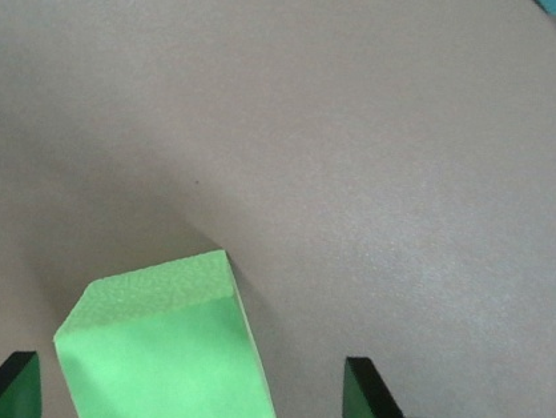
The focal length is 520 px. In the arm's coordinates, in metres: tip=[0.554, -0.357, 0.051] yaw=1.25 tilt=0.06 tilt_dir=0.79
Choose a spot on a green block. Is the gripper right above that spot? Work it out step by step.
Green block: at (154, 346)
Where the gripper would land: (192, 381)
Offset right in the picture ≈ -0.010 m
Offset up in the picture ≈ 0.018 m
Picture right, in the arm's axes = (cos(yaw), sin(yaw)) = (cos(1.25), sin(1.25)) = (0.315, 0.949)
Picture up, in the arm's axes = (-sin(yaw), cos(yaw)) = (-0.949, 0.315)
Move = offset right * picture right + offset up * picture up = -0.010 * (0.315, 0.949) + 0.018 * (-0.949, 0.315) = (-0.020, -0.004) m
Target = tip + move = (0.554, -0.357) + (-0.020, -0.004) = (0.534, -0.361) m
Length of the move = sqrt((-0.020)^2 + (-0.004)^2) = 0.02040 m
Lined up (within 0.02 m)? 0.02040 >= 0.02, so no
